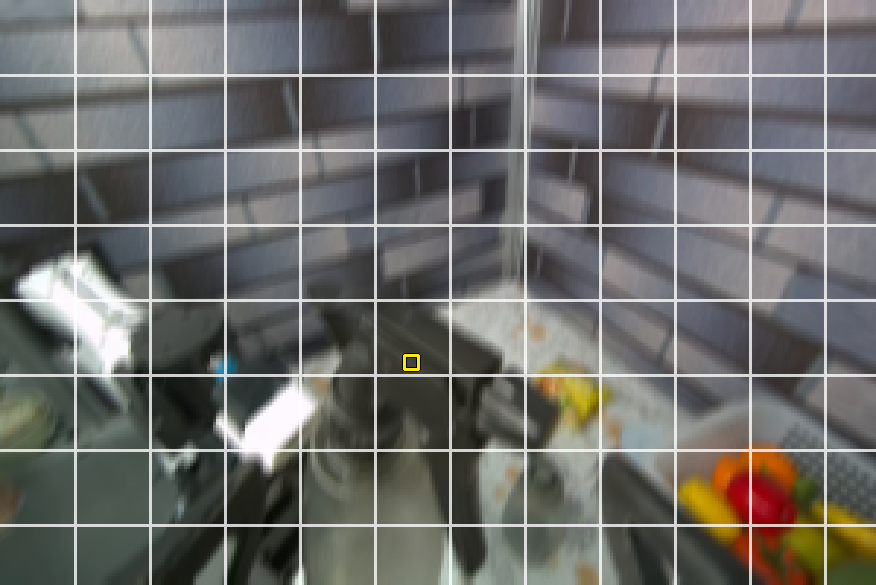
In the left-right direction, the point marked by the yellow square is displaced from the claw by 0.5 cm left.
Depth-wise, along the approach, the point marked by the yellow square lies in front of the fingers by 1.5 cm.
